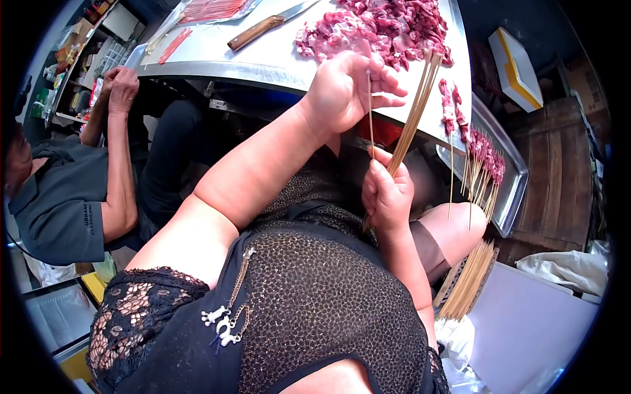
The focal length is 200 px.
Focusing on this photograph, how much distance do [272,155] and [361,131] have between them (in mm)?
512

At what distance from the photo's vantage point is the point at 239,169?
0.759 ft

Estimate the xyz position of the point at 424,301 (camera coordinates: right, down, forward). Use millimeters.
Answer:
(200, 199, 282)

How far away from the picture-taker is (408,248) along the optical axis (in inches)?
10.80

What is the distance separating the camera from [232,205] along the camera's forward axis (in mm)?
236

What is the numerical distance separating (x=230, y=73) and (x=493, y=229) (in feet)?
3.226

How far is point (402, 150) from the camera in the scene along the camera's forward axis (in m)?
0.245

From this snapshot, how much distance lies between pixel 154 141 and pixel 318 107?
42.8 centimetres

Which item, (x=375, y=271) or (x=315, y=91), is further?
(x=375, y=271)

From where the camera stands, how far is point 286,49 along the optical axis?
0.301 meters

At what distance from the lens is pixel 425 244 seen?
351mm

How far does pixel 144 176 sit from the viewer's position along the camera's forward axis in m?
0.401

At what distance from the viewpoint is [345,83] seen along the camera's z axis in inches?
7.60

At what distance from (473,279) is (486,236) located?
16.9 cm

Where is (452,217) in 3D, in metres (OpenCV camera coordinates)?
(0.292, 0.057, 0.347)

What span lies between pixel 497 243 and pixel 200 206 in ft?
3.353

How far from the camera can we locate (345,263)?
21.4 cm

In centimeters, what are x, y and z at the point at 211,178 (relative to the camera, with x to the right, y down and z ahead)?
(-12.8, -1.5, 23.4)

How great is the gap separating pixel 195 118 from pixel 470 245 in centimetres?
63.2
